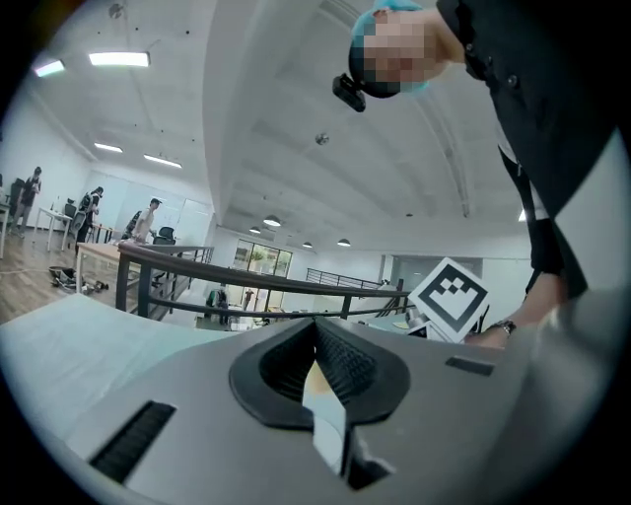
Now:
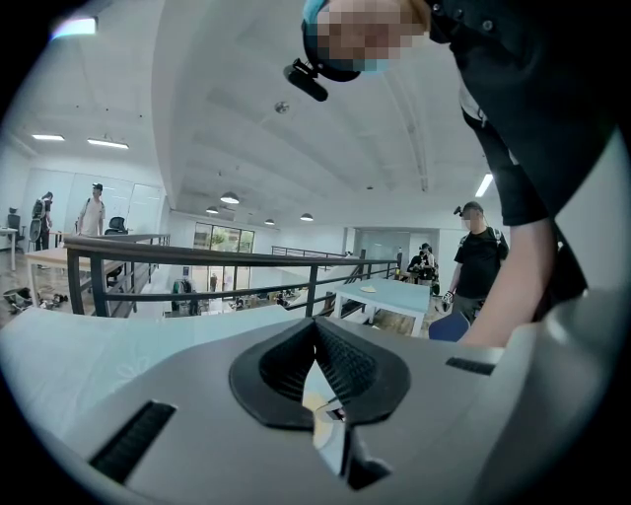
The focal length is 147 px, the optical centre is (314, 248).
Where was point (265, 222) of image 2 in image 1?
[303, 244]
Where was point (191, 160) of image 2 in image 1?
[239, 183]
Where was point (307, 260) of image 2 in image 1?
[339, 290]
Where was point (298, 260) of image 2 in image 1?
[330, 289]
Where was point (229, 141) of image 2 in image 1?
[273, 168]
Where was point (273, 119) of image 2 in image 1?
[314, 150]
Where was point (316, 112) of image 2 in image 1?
[356, 142]
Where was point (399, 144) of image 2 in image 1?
[438, 169]
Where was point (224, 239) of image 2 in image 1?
[263, 256]
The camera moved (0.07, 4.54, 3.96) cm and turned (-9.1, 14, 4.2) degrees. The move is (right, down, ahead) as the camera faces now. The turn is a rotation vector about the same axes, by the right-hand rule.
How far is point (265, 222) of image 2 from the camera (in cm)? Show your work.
Same point in image 1: (303, 244)
Lens distortion: small
With the camera's turn undone = (303, 244) rotated by (9.1, -14, -4.2) degrees = (264, 222)
Disparity in x = 264 - 265 = -1 px, too small to triangulate
Estimated depth ≈ 626.0 cm
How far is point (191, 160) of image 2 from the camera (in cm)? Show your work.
Same point in image 1: (239, 183)
Lens distortion: too large to triangulate
Estimated depth ≈ 324.6 cm
